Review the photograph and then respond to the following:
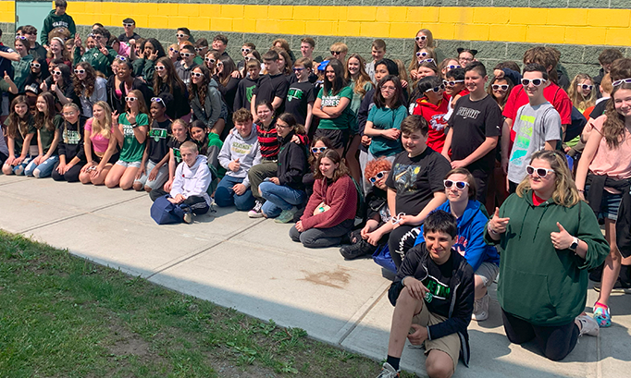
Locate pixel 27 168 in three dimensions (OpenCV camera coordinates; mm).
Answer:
(-4610, -326, 9724)

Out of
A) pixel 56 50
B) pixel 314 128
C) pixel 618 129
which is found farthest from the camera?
pixel 56 50

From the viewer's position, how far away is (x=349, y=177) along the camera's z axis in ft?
22.2

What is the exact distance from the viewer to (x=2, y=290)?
5.16 metres

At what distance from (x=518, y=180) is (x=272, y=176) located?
10.4ft

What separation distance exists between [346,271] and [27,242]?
11.2 feet

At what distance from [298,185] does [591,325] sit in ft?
12.4

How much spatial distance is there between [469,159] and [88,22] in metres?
11.8

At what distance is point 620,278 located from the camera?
18.8 feet

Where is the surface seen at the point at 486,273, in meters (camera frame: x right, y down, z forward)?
(1.44, 0.71, 5.24)

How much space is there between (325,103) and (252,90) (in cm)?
147

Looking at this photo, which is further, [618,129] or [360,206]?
[360,206]

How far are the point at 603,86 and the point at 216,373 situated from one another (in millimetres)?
5523

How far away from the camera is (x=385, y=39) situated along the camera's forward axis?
1126 centimetres

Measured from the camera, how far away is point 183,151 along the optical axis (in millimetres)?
7883

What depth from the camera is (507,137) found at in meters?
6.35

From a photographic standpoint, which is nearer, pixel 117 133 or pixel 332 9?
pixel 117 133

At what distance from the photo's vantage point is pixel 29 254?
608cm

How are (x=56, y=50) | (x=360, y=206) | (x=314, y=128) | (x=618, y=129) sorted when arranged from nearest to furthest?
(x=618, y=129)
(x=360, y=206)
(x=314, y=128)
(x=56, y=50)

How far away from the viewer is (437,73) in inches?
310

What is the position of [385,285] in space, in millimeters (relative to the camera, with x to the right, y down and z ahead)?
(662, 914, 5851)

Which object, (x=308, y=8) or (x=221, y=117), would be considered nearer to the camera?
(x=221, y=117)

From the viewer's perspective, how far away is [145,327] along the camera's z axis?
15.3ft
